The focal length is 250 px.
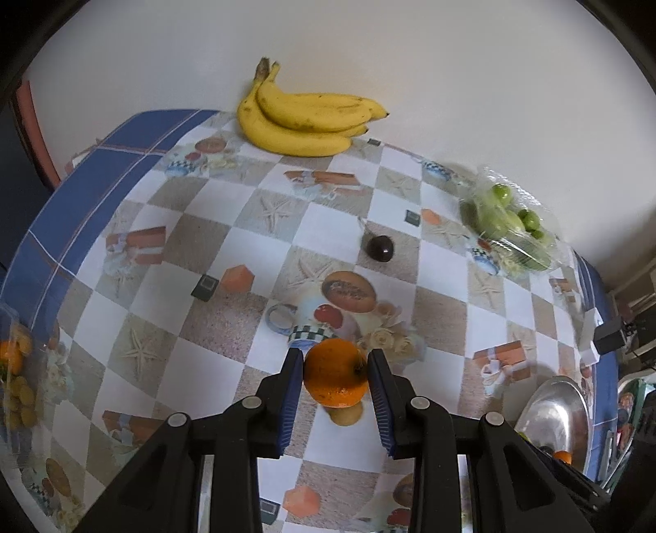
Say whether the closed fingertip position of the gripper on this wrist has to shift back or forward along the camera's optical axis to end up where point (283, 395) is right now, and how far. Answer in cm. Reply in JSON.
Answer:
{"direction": "back", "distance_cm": 5.0}

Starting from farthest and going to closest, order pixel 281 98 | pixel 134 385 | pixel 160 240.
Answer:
1. pixel 281 98
2. pixel 160 240
3. pixel 134 385

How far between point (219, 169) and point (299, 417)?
0.303 meters

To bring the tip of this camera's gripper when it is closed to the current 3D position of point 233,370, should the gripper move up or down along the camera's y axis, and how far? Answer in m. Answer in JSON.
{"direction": "down", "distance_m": 0.033}

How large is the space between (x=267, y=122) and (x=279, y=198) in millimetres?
129

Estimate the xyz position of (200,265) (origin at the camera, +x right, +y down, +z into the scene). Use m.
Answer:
(-0.128, -0.022, 0.220)

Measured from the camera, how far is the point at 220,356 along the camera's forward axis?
0.626 ft

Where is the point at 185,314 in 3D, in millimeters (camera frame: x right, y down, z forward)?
(-132, 23, 199)

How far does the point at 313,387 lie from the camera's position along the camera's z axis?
115 mm

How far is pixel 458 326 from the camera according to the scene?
24.0 centimetres

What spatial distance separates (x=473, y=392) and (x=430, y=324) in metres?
0.088

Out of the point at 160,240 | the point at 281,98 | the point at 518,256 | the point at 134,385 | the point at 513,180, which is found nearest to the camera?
the point at 134,385

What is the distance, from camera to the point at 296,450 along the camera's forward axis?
16.9cm

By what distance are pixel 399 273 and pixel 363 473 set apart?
0.196m

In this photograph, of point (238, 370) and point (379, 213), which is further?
point (379, 213)

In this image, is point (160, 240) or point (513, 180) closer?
point (160, 240)

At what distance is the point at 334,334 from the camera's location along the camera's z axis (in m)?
0.216

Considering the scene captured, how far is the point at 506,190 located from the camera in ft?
1.011

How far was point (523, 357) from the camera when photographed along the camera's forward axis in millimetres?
239

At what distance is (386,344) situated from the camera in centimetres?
22.0

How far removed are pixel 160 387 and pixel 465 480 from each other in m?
0.292

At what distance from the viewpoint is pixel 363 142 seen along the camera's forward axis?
359mm

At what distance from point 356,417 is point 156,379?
17.2 centimetres

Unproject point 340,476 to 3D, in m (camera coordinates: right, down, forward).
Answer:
(0.006, 0.153, 0.164)

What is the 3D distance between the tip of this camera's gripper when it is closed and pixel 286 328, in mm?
90

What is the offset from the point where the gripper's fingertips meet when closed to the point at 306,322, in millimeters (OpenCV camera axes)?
(-23, -5, 86)

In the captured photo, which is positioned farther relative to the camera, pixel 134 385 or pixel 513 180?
pixel 513 180
